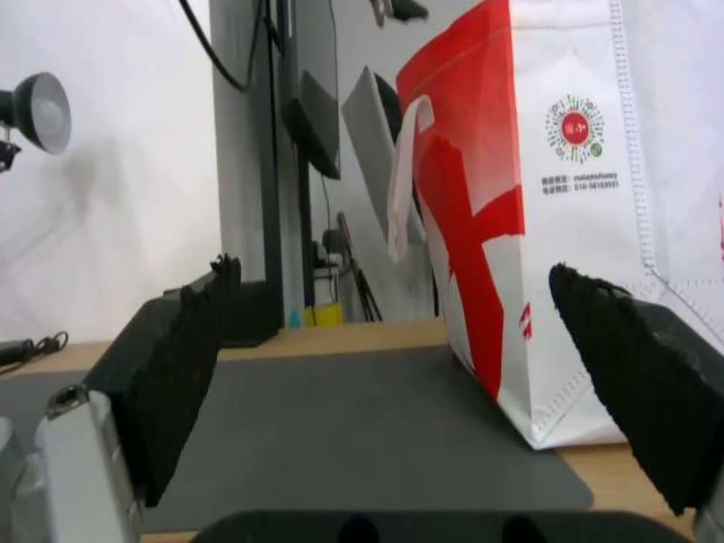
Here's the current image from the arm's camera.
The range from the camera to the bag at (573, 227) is 11 inches.
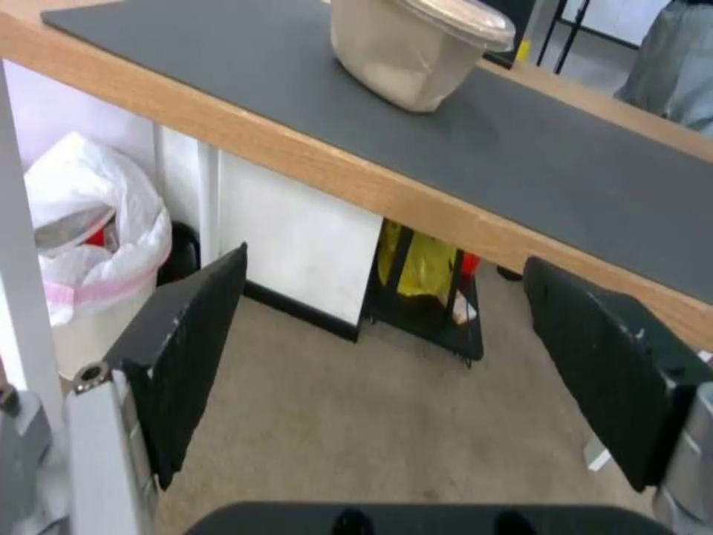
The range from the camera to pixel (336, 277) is 46 inches.
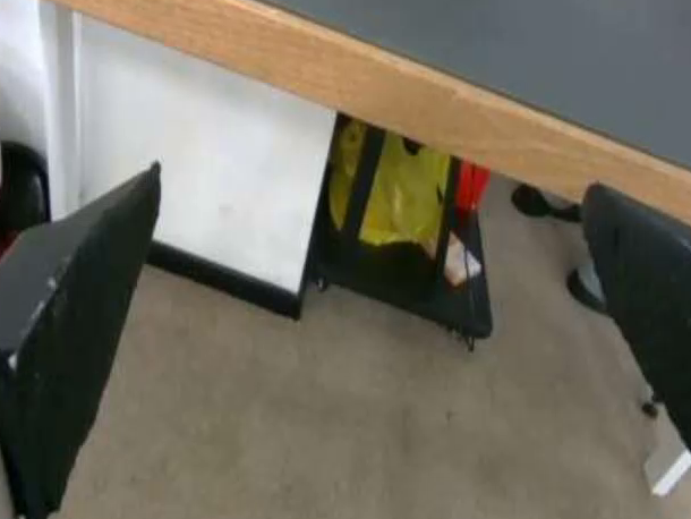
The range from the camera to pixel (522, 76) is 9 inches.
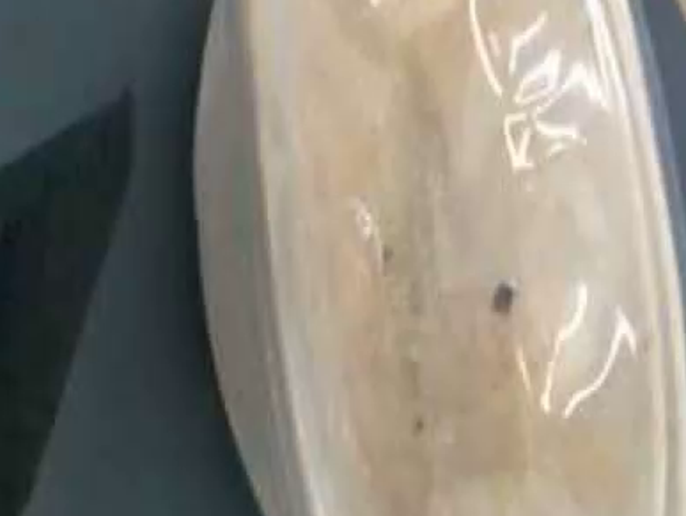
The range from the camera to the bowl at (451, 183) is 9 inches.
